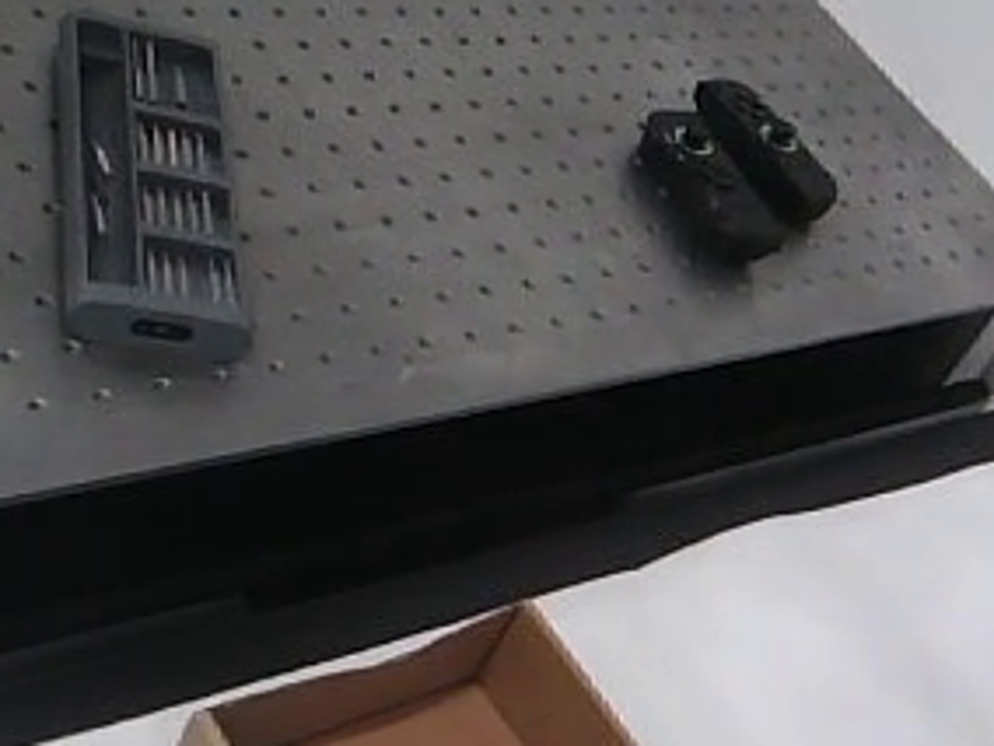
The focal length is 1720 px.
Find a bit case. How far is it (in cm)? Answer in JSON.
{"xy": [141, 180], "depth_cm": 67.4}
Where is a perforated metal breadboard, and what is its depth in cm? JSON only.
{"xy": [397, 134], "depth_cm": 79.7}
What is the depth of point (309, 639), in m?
0.666
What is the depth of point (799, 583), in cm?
79.4
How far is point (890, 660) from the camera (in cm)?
78.8
